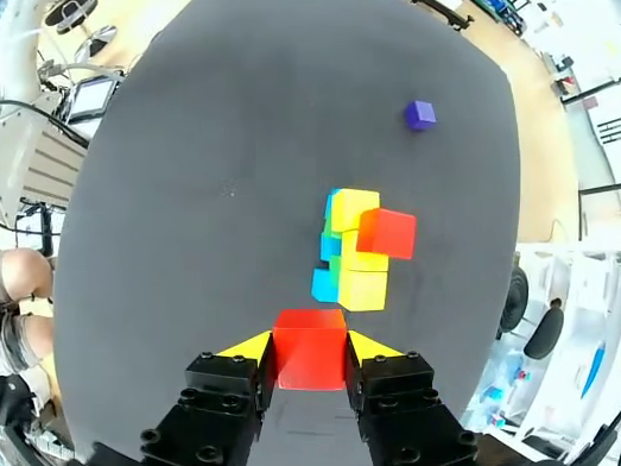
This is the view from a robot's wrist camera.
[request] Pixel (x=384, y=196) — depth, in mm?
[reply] about 283 mm
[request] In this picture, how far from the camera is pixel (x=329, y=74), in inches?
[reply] about 11.2 in
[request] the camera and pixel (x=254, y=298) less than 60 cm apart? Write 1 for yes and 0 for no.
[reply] 1
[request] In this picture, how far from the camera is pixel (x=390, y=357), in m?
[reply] about 0.082 m
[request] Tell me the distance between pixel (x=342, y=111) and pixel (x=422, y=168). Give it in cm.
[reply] about 12.4 cm
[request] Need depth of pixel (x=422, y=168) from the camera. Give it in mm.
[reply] about 296 mm
